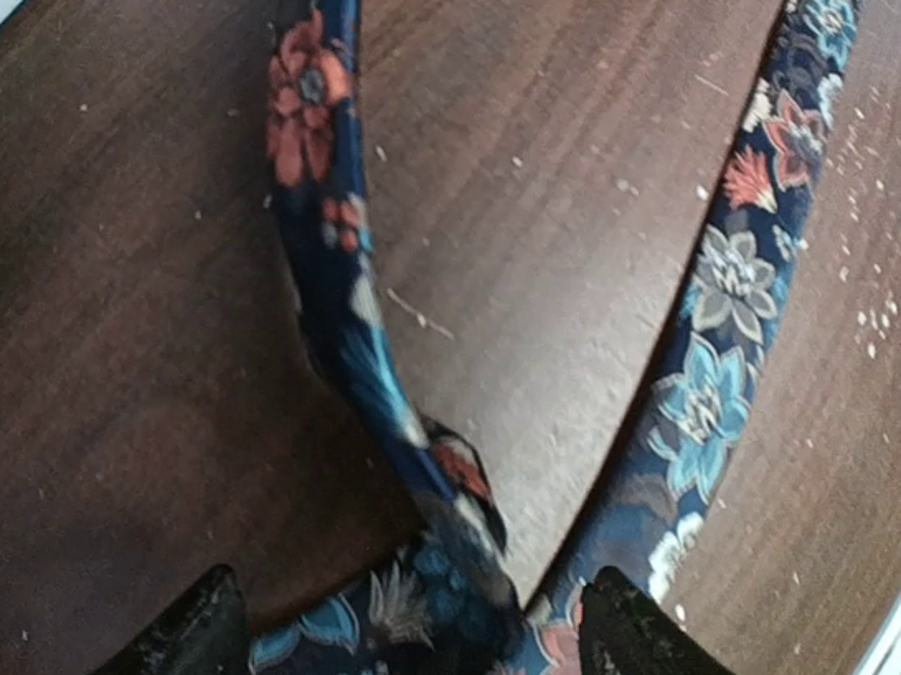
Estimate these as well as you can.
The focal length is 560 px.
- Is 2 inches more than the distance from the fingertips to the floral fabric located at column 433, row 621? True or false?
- True.
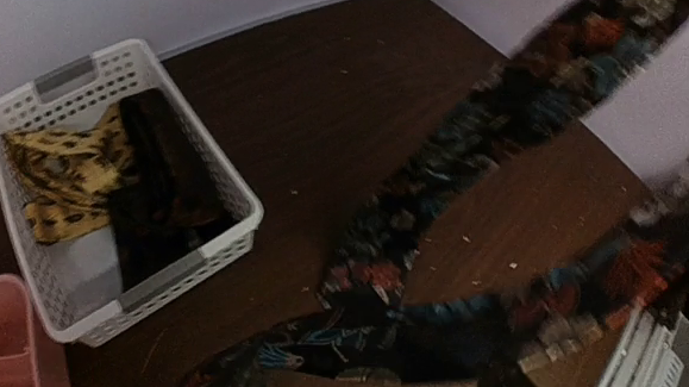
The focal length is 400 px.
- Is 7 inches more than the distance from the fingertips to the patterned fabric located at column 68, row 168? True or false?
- False.
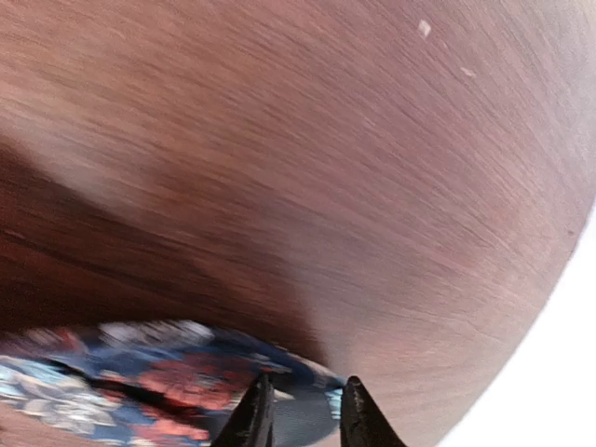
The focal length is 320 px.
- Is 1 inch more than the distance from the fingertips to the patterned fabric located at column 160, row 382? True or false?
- False.
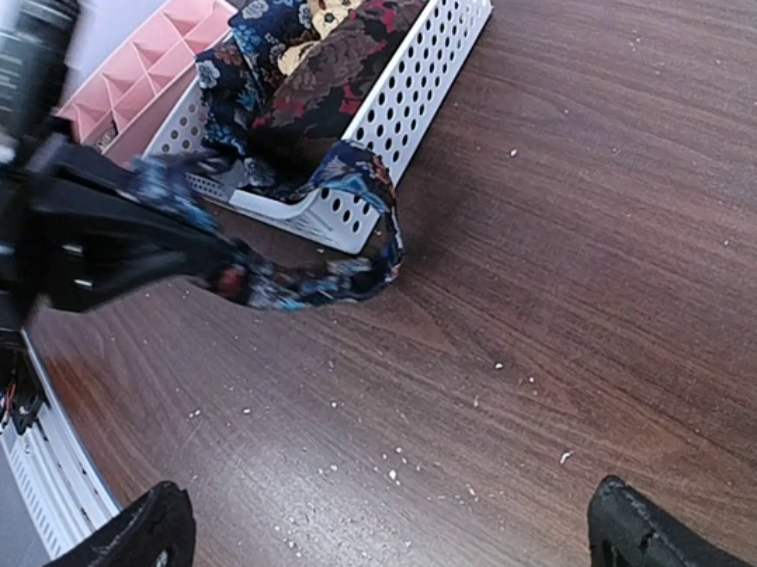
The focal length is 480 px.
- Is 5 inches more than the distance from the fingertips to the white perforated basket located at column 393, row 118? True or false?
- False.
